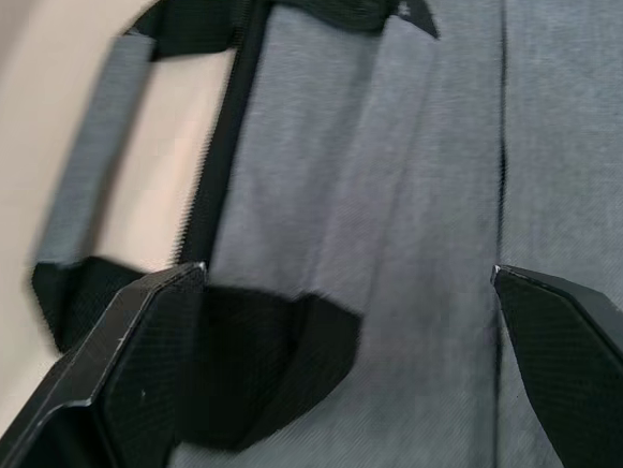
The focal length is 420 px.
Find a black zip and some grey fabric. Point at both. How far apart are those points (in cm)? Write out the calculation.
Black zip: pixel (201, 220), depth ≈ 11.8 cm
Grey fabric: pixel (101, 139), depth ≈ 15.1 cm
Difference across the image ≈ 5.5 cm
Depth difference = 15.1 - 11.8 = 3.3 cm
Straight-line distance = √(difference across the image² + depth difference²) = √(5.5² + 3.3²) = 6.4 cm
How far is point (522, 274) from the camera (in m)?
0.09
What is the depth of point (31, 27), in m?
0.17
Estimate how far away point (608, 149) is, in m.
0.14
